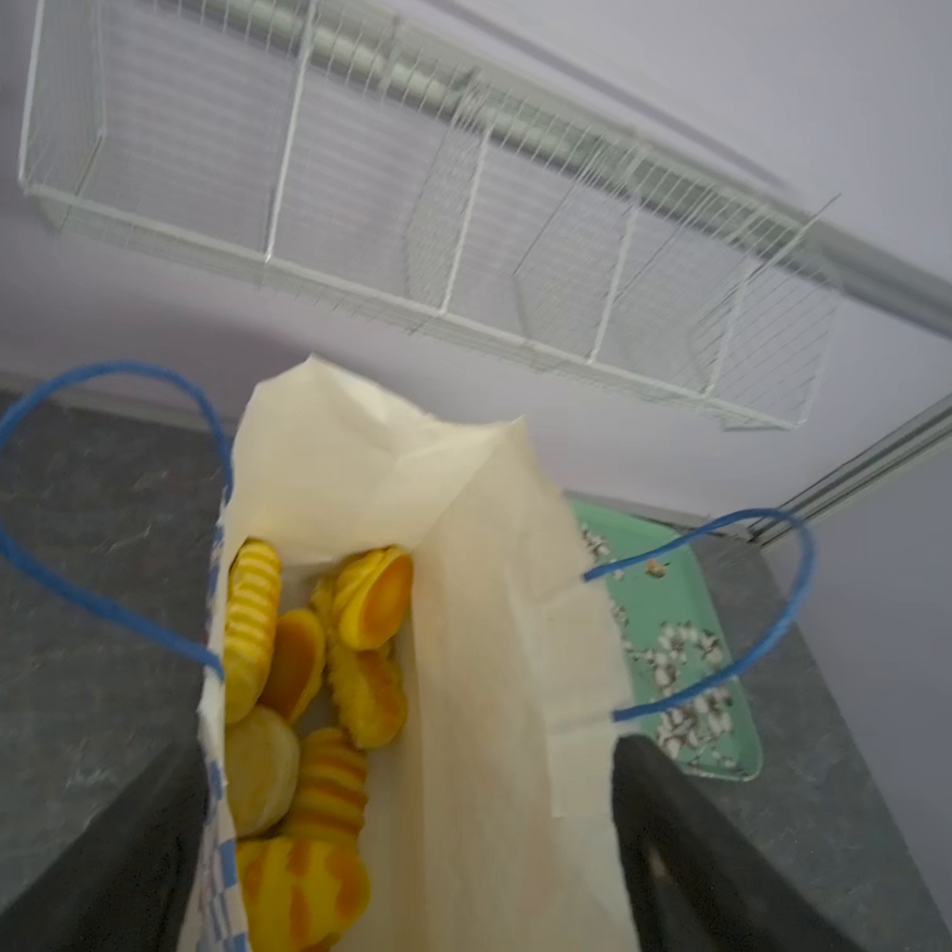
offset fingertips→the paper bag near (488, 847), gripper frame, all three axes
right 55 millimetres; down 243 millimetres; forward 129 millimetres

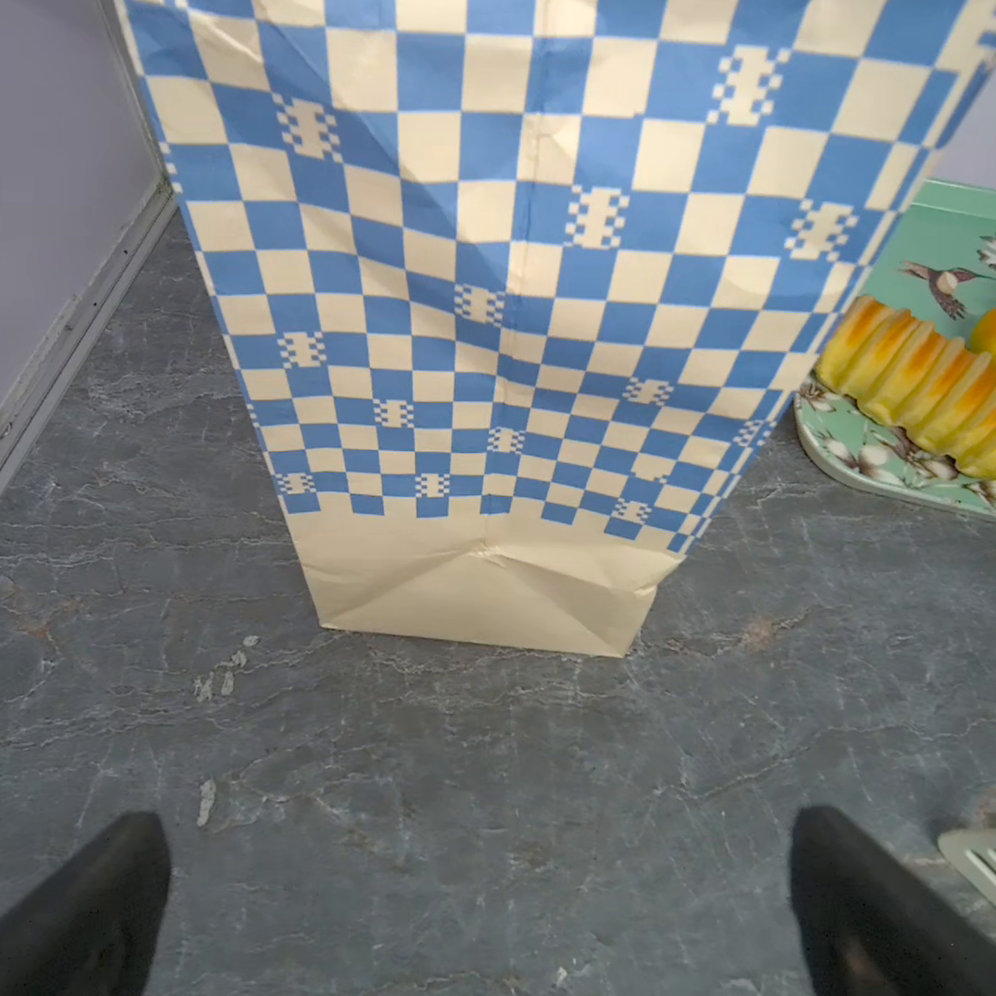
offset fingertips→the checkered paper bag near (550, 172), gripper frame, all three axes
right 19 millimetres; up 84 millimetres; forward 78 millimetres

